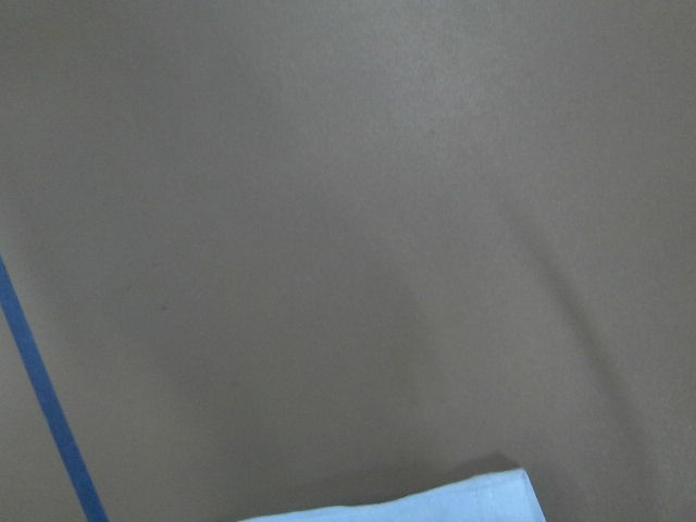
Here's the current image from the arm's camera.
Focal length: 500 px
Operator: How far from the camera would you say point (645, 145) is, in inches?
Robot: ~8.5 in
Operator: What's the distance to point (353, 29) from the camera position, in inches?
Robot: ~9.4 in
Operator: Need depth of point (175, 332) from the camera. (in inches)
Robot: ~9.5 in
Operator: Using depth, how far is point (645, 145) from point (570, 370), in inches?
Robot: ~4.0 in
